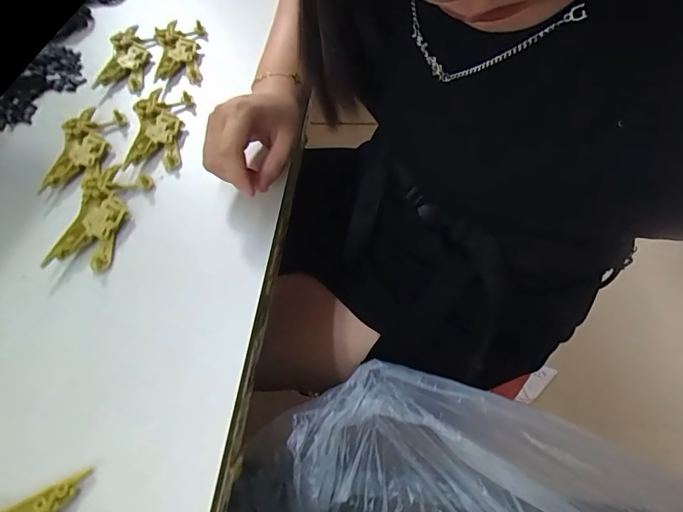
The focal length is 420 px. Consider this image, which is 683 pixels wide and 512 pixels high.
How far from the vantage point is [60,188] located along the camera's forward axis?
0.383m

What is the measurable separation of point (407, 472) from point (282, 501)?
0.106 m

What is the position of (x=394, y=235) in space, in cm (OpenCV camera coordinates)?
(5.4, -2.1, 43.0)

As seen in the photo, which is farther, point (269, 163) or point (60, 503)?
point (269, 163)

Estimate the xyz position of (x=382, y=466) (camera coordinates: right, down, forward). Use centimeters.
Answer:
(3.4, 17.5, 34.7)

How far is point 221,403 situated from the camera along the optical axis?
1.448ft

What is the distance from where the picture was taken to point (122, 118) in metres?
0.411

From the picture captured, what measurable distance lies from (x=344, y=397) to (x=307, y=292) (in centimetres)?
13.9

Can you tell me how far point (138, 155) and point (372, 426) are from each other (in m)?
0.325

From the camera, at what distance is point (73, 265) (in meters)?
0.344

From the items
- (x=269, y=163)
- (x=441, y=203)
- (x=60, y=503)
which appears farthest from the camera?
(x=441, y=203)

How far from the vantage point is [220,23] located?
51.4 cm

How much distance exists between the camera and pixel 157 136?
1.286 ft

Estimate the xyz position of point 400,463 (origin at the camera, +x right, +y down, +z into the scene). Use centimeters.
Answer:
(4.9, 17.3, 34.8)

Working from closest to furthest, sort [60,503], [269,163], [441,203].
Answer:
[60,503]
[269,163]
[441,203]

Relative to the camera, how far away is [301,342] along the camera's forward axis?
459 millimetres

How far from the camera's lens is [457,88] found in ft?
1.279

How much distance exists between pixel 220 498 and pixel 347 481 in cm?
12.9

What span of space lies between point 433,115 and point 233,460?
329 mm

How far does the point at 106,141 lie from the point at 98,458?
0.964ft

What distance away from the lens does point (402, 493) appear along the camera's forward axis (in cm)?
34.2

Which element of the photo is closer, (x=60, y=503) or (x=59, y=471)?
(x=60, y=503)
